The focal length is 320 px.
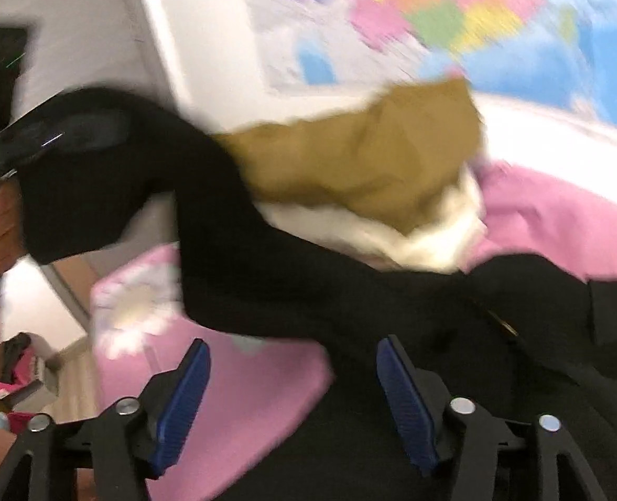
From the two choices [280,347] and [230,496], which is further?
[280,347]

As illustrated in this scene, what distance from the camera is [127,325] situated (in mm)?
364

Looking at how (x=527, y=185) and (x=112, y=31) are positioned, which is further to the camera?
(x=112, y=31)

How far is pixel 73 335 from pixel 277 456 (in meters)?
1.671

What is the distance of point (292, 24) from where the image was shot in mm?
568

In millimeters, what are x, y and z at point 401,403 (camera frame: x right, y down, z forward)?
(29, 46, 88)

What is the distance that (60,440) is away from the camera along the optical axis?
54 millimetres

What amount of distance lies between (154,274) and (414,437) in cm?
44.1

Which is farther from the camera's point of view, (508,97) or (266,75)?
(266,75)

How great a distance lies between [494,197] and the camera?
0.387 m

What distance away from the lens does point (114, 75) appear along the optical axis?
3.508 ft

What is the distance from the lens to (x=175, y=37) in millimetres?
1086

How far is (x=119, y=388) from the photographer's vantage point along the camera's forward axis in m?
0.284

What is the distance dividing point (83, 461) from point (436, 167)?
1.091 ft

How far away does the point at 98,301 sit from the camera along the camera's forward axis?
0.420m

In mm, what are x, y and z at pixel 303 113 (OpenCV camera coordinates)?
(-9, -316, 706)

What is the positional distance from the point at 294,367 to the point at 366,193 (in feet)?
0.570
